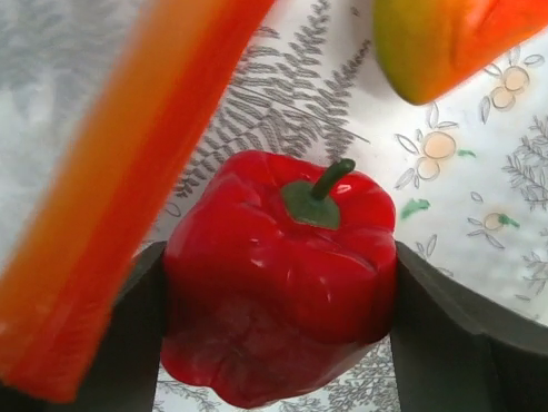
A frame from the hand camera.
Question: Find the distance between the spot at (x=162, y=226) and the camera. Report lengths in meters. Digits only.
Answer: 0.181

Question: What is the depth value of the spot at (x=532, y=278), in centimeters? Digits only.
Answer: 19.1

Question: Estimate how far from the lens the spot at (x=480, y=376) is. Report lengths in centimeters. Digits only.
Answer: 7.2

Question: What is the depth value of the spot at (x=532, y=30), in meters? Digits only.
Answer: 0.116

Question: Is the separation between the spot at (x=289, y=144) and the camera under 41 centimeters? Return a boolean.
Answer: True

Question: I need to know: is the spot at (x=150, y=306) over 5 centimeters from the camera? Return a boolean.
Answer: True

